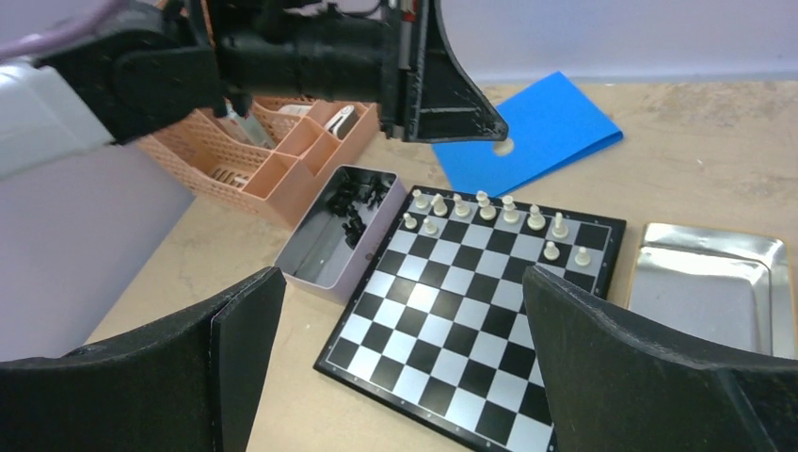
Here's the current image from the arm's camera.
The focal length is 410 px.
**Am I, at my fingertips, closer than 13 centimetres to the board seen at (430, 347)? True or false?**
False.

**Determine whether the metal tin seen at (710, 280) is within 20 centimetres of the end-effector fingertips. True or false?**
False.

